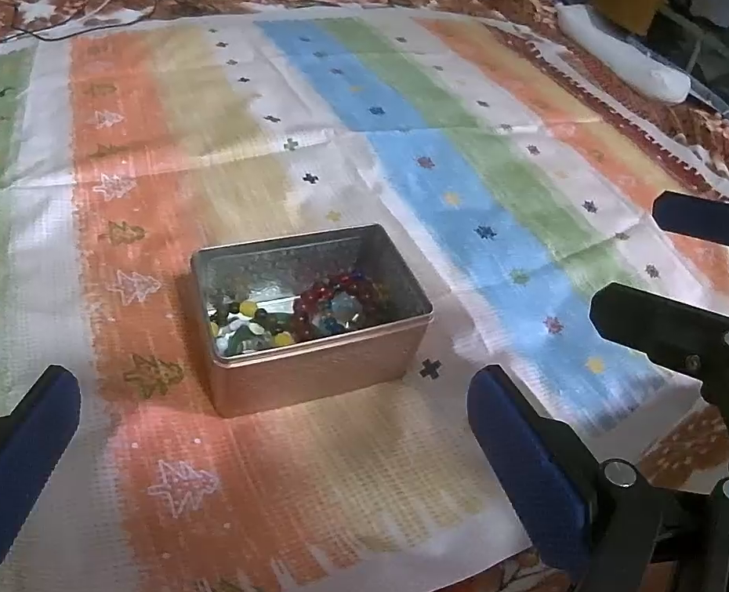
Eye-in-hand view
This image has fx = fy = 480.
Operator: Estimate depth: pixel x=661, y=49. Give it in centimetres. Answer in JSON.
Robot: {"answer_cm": 93.2}
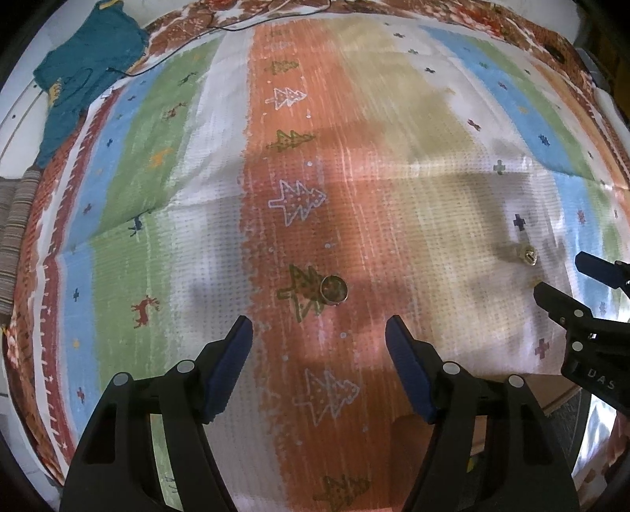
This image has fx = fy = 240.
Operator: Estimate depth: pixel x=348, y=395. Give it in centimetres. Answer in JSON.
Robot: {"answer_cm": 13.5}
